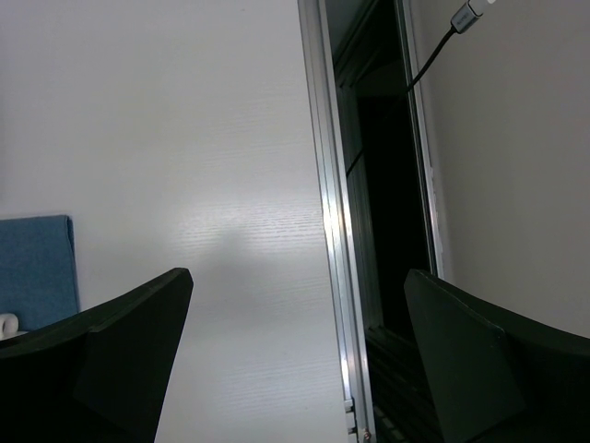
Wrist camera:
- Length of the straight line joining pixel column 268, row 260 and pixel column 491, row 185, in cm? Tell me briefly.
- Measured point to point, pixel column 268, row 260 and pixel column 491, row 185 are 31.7 cm apart.
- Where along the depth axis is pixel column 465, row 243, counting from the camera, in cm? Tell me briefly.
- The range from the camera to pixel column 465, row 243 is 54.7 cm.
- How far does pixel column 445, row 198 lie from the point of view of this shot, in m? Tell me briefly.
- Pixel column 445, row 198 lies at roughly 0.571 m from the camera.
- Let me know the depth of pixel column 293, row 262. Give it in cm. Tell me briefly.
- Looking through the camera, pixel column 293, row 262 is about 47.4 cm away.
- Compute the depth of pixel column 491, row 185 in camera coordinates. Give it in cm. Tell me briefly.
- From the lens, pixel column 491, row 185 is about 48.8 cm away.
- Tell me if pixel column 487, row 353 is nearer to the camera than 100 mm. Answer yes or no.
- Yes
